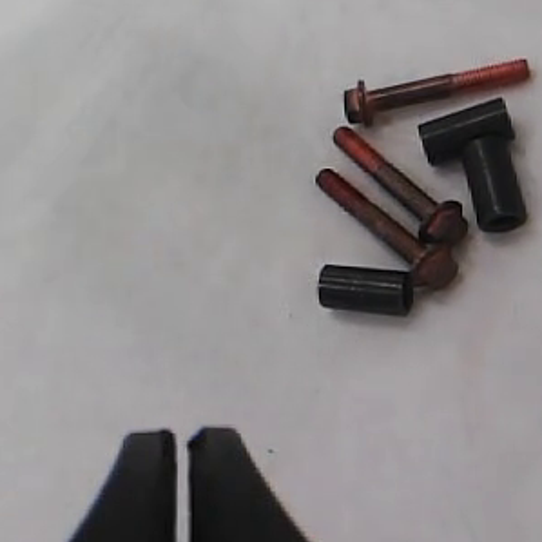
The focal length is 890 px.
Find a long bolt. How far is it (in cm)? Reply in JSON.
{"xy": [367, 104], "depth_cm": 38.1}
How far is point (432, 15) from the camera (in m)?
0.39
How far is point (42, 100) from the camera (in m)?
0.48
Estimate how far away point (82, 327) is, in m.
0.41
